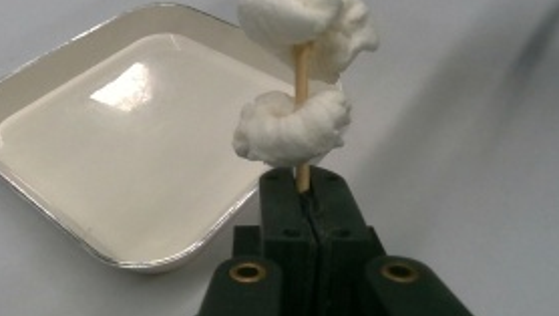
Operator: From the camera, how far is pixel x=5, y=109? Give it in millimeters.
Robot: 221 mm
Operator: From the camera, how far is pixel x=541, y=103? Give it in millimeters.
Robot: 251 mm
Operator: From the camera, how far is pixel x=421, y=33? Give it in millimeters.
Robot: 298 mm
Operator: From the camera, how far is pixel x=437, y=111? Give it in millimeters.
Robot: 244 mm
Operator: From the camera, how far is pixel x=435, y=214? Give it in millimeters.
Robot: 196 mm
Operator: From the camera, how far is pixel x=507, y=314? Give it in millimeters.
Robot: 165 mm
